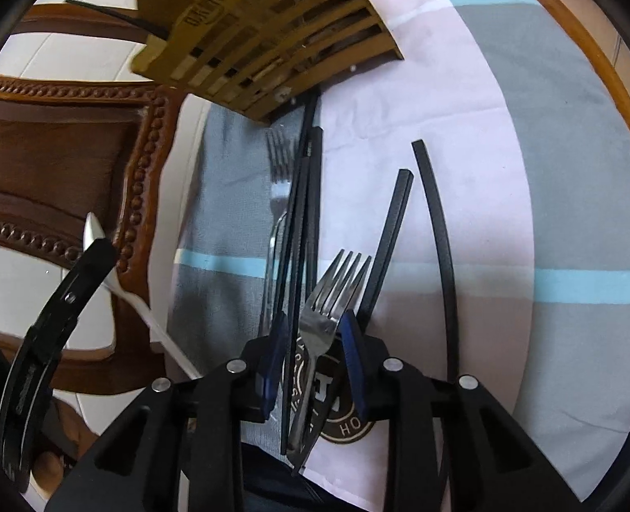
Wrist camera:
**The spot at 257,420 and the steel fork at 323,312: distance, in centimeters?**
Approximately 8.1 cm.

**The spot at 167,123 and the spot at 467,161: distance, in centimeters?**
Approximately 25.0 cm.

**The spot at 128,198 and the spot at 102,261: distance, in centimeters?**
Approximately 12.8 cm.

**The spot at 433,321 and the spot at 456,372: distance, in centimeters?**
Approximately 2.9 cm.

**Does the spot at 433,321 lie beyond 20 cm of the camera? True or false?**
False.

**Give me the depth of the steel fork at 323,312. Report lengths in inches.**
That's 5.4 in.

